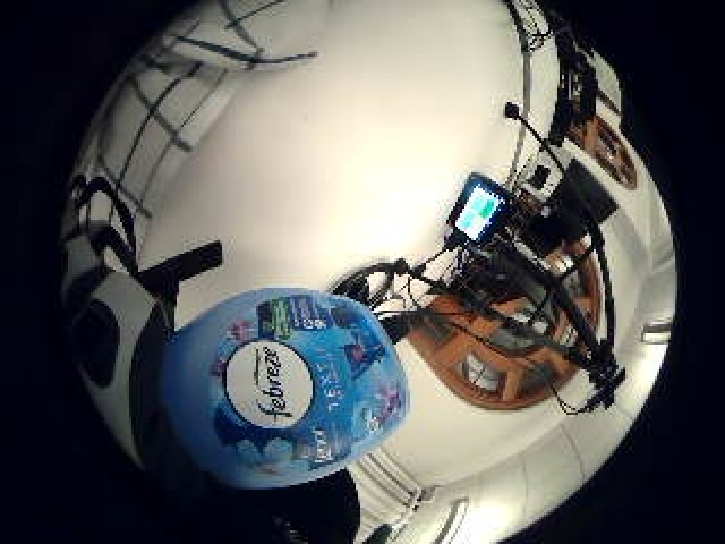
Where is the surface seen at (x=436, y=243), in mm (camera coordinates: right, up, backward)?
(169, 46, -406)

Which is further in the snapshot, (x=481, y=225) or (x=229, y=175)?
(x=481, y=225)

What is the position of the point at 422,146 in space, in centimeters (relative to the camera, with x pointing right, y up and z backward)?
(6.8, 14.5, -18.2)

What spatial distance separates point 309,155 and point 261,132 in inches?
1.73

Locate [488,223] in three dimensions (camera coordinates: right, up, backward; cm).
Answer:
(23.8, 7.7, -29.0)

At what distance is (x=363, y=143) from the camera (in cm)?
14.4

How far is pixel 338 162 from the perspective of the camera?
143mm

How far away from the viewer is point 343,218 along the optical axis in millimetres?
191

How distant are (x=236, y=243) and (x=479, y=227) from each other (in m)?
0.392

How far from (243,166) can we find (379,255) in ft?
0.741

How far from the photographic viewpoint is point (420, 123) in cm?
15.7

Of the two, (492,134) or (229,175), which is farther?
(492,134)

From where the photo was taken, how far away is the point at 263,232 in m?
0.143

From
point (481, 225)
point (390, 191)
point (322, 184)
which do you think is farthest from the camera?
point (481, 225)

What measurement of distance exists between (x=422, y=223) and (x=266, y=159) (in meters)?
0.265

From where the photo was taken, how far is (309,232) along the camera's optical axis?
175mm

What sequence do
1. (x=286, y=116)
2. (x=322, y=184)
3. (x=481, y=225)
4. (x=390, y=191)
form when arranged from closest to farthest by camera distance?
(x=286, y=116)
(x=322, y=184)
(x=390, y=191)
(x=481, y=225)

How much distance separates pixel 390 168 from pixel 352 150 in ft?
0.186

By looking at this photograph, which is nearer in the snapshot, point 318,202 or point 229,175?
point 229,175

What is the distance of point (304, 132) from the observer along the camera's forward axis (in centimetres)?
10.9

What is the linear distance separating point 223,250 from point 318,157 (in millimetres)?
120

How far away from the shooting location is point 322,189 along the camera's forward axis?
15.3cm

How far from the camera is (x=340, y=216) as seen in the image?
18.6 cm
